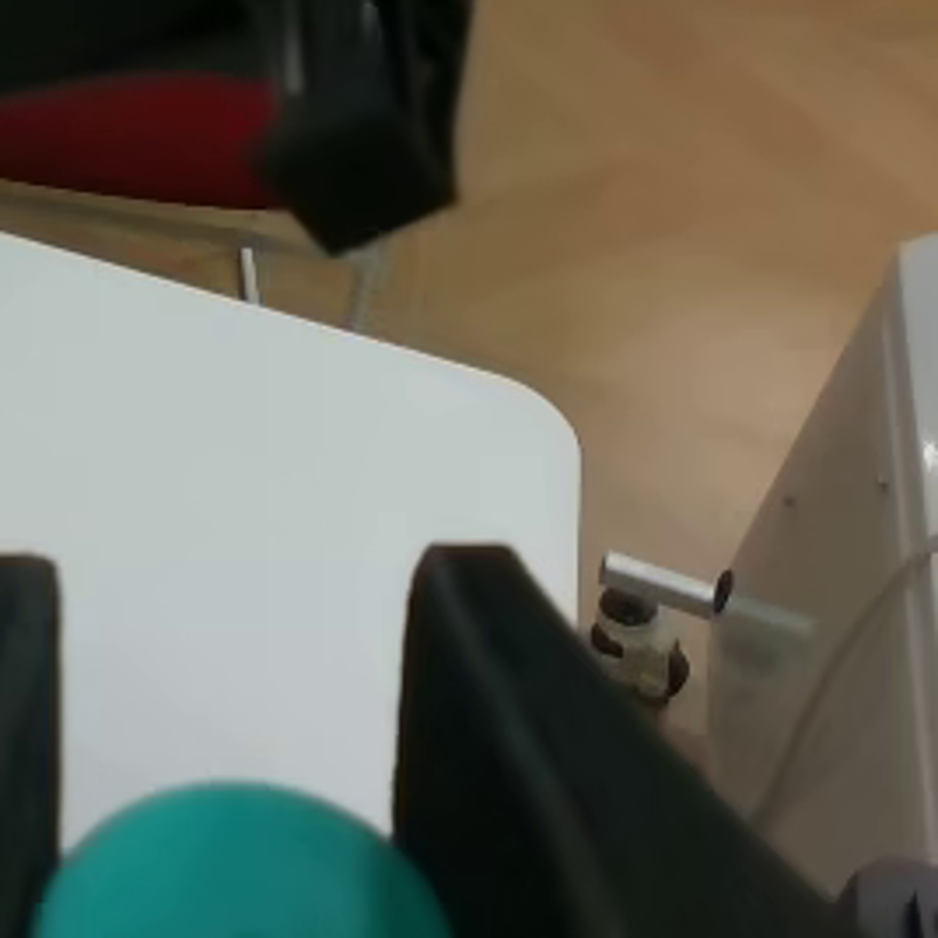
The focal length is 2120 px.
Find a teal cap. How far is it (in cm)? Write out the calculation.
Position in the image: (243, 922)
Opposite edges: (47, 899), (432, 899)
Size in pixels = 432 - 47 = 385 px
Physical size ≈ 1.9 cm
Depth = focal length * physical size / size in pixels = 2120 * 1.9 / 385 = 10.5 cm
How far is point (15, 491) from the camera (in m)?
0.56
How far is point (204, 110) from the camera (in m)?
1.21
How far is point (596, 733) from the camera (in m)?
0.10
